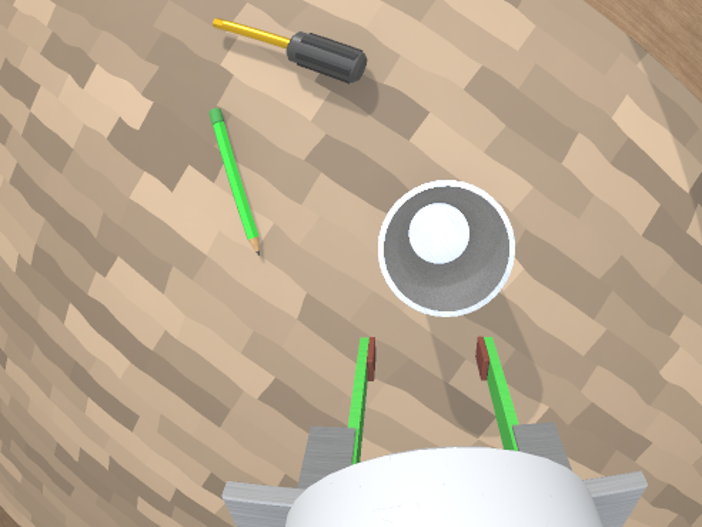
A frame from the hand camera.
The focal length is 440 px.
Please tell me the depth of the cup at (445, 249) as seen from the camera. ~0.318 m
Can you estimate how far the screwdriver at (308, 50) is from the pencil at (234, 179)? ~0.112 m
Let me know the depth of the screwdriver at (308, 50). ~0.290 m
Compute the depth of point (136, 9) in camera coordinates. ~0.330 m
